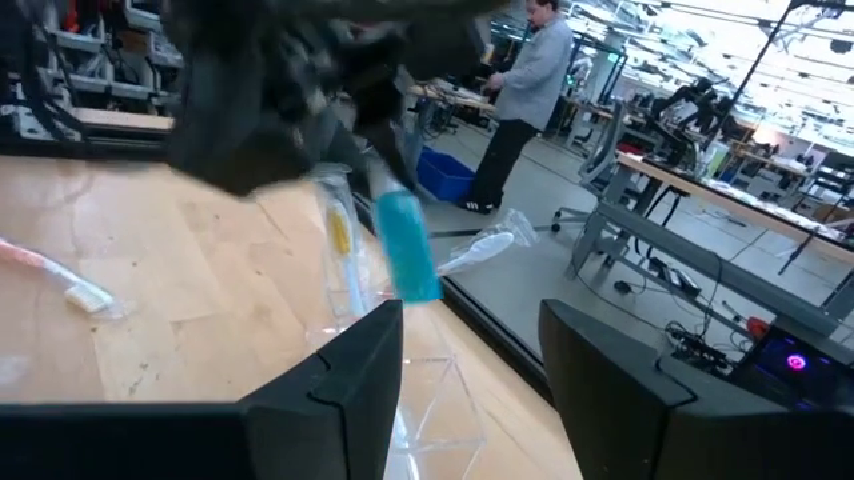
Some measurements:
With a dark bar growing down from the image's top, would the cup @ (427, 387) stay uncovered longer than the tube @ (407, 247)? yes
With scissors working up from the picture's bottom, which of the tube @ (407, 247) or the cup @ (427, 387) do they reach first? the cup
